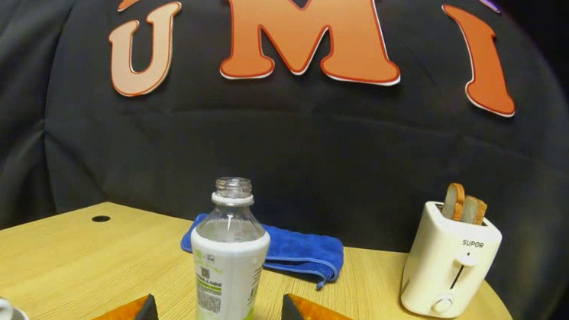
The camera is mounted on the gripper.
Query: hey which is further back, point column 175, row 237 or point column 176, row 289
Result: point column 175, row 237
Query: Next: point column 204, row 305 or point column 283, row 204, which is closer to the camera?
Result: point column 204, row 305
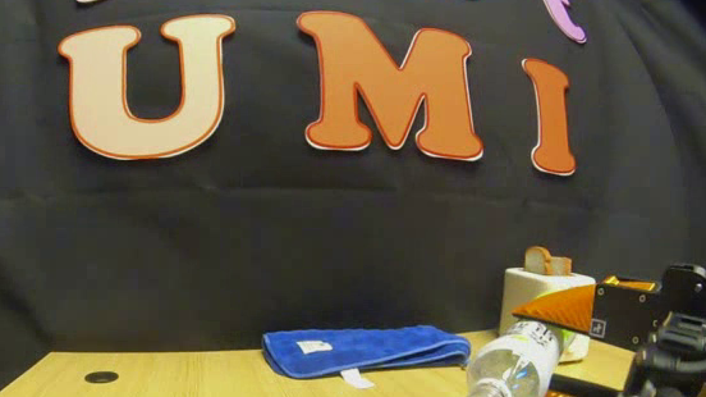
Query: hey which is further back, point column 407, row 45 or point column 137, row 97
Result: point column 407, row 45
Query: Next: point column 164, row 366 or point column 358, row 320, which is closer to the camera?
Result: point column 164, row 366
